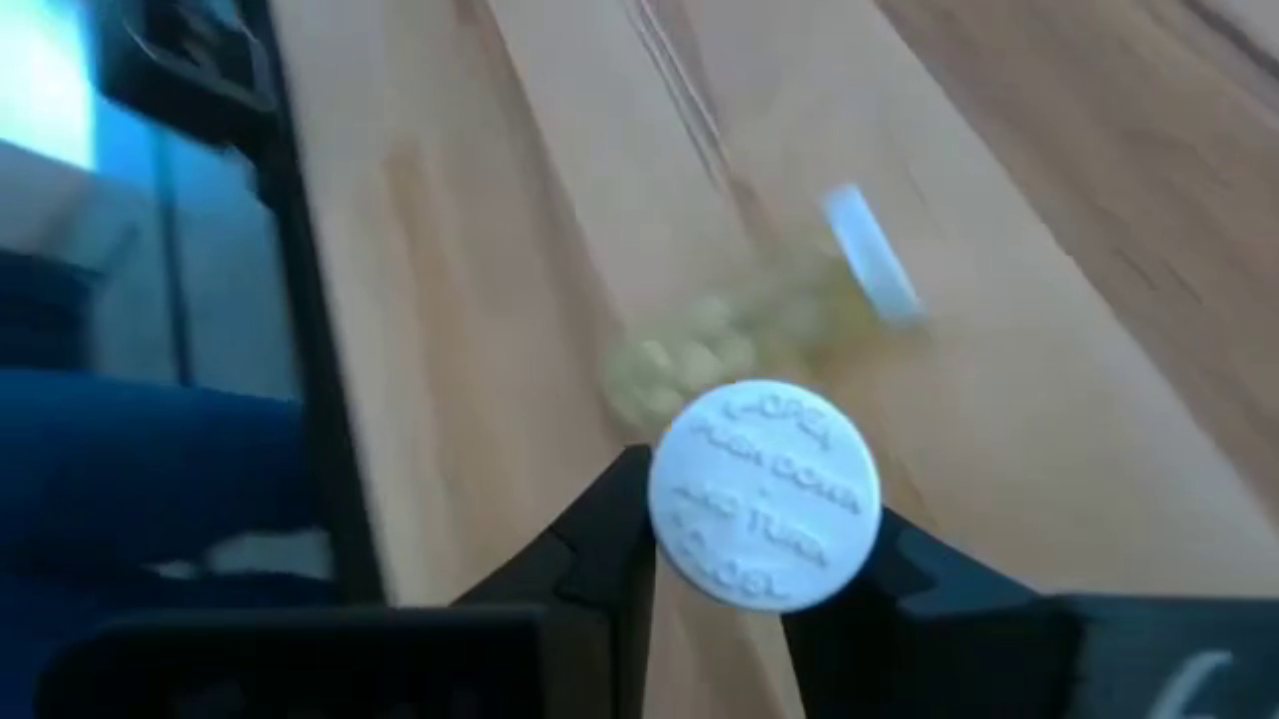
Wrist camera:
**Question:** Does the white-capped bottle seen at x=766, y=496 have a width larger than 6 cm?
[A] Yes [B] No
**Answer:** B

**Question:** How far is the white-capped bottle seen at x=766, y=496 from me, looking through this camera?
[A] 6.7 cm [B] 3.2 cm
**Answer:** A

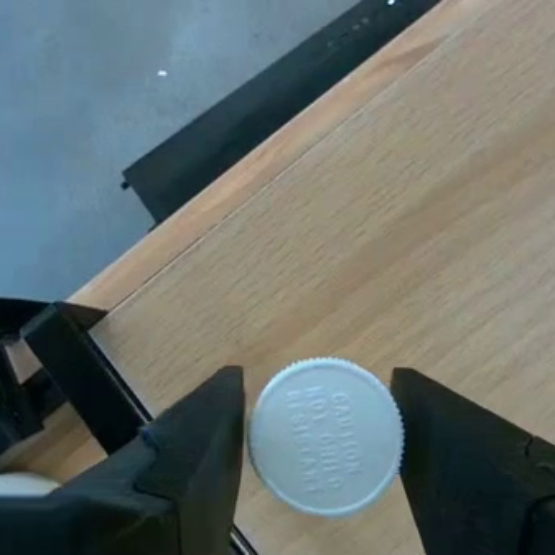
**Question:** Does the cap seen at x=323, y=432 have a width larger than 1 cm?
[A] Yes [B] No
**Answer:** A

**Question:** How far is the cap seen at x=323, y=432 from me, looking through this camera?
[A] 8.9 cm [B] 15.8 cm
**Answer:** A

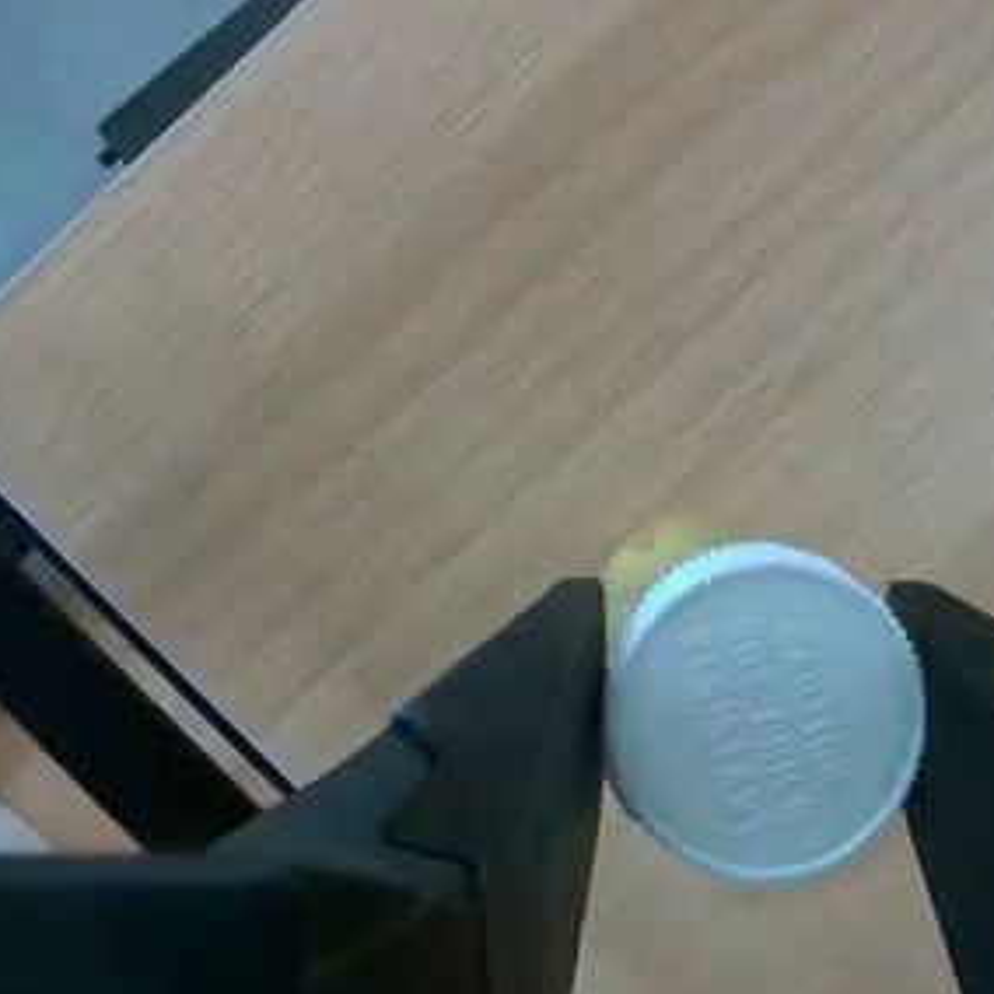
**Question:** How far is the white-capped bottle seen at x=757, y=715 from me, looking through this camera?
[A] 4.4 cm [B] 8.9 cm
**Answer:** B

